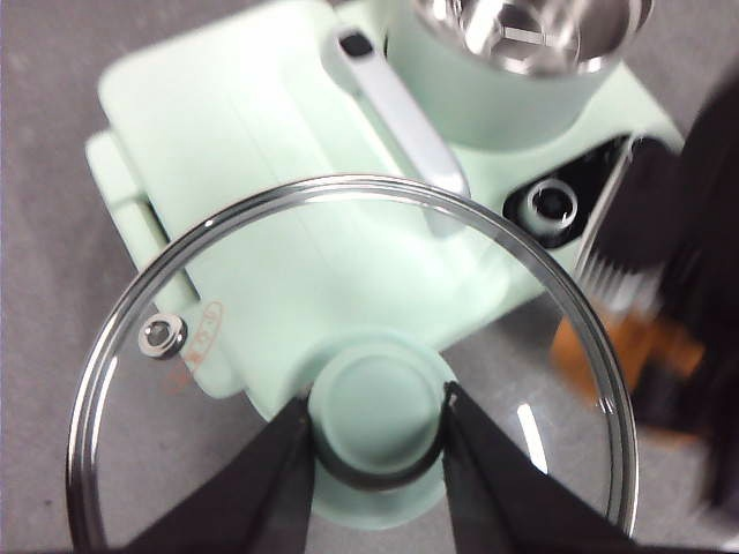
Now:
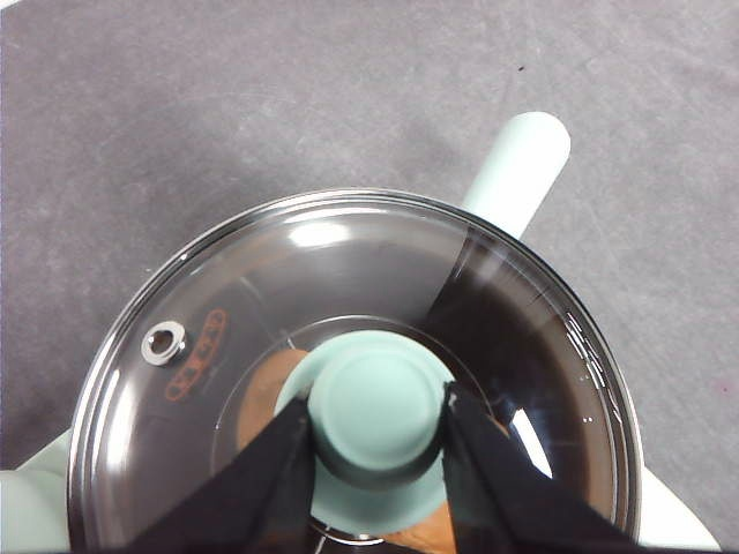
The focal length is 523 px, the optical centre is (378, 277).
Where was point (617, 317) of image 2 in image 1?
[660, 67]
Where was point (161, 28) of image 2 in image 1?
out of view
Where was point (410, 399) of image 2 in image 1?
moved
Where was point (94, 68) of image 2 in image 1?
out of view
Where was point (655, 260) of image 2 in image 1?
[695, 41]
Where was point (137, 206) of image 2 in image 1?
out of view
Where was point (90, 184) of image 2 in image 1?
out of view
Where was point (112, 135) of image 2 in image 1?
out of view
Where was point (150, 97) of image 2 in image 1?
out of view
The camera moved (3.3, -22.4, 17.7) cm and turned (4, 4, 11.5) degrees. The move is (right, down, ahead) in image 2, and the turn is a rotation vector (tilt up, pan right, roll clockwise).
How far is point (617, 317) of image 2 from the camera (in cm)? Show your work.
Same point in image 1: (660, 67)
Lens distortion: small
Corrected for the turn = (660, 67) rotated by (-4, -4, -11.5) degrees = (567, 69)
Shift in y = 69 - 317 = -248 px
Pixels from centre = 69 - 277 = -208 px
Depth = (focal length * move down - pixels from centre * move ahead) / shift = (523 * (-22.4) - (-208) * 17.7) / (-248) = (-11715.2 - (-3681.6)) / (-248) = -8033.6 / (-248) = 32.4 cm
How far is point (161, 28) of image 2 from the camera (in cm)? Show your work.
Same point in image 1: out of view, so can't triangulate
Estimated depth ≈ 39.2 cm
